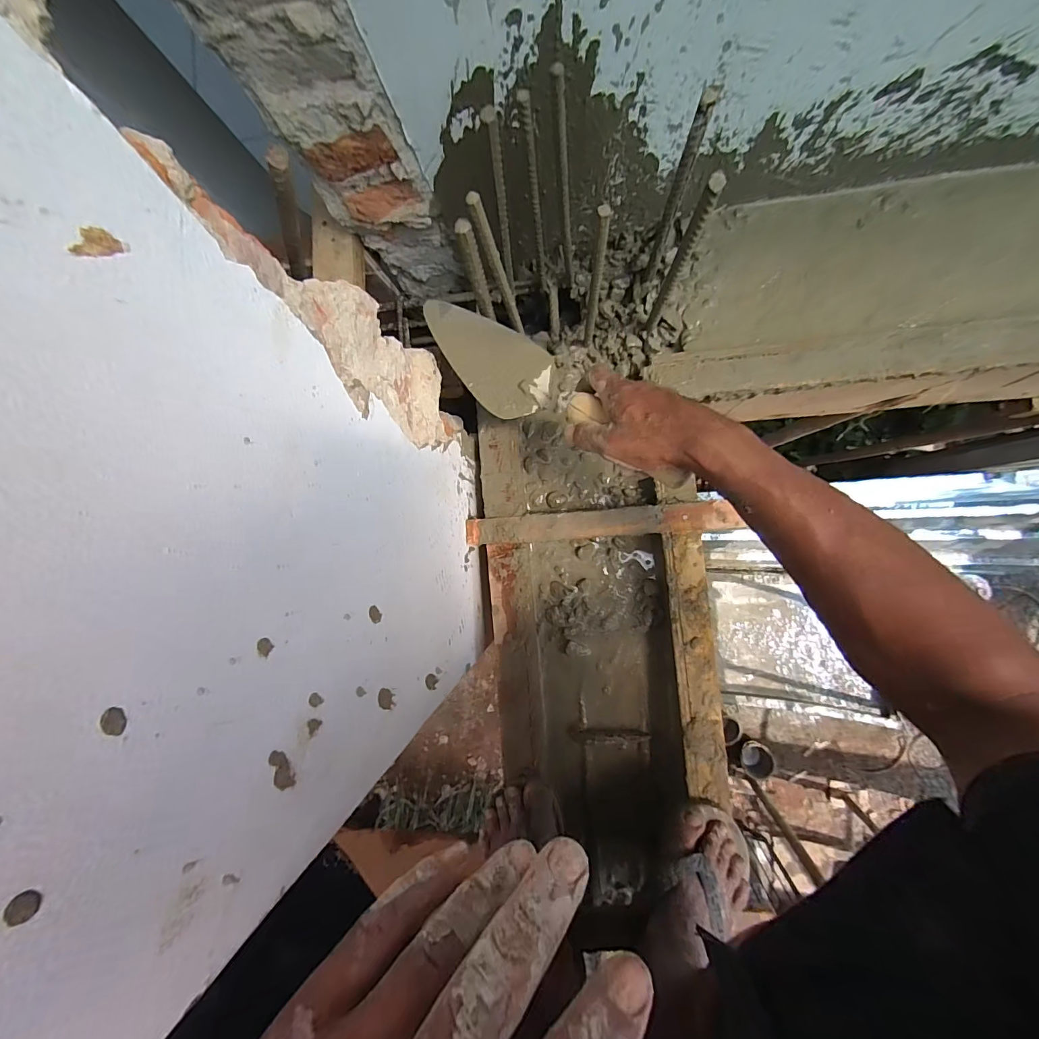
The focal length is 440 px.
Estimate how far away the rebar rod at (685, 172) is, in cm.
43.9
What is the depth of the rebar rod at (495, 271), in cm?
42.9
